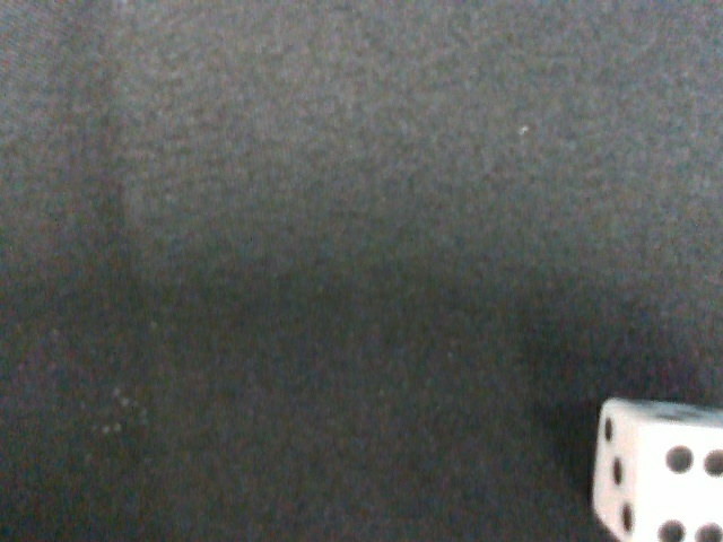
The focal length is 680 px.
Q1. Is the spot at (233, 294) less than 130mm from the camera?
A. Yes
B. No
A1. A. Yes

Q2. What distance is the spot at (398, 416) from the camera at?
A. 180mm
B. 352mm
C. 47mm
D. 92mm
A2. D. 92mm

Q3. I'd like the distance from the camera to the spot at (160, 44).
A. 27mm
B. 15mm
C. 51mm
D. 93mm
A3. D. 93mm

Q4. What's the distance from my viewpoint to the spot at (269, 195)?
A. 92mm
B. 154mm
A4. A. 92mm

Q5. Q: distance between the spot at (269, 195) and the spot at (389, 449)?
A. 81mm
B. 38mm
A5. B. 38mm

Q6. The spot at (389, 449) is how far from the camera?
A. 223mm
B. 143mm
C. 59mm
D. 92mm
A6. D. 92mm

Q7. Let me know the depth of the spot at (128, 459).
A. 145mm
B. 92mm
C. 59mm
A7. B. 92mm

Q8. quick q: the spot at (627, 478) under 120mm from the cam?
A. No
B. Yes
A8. B. Yes

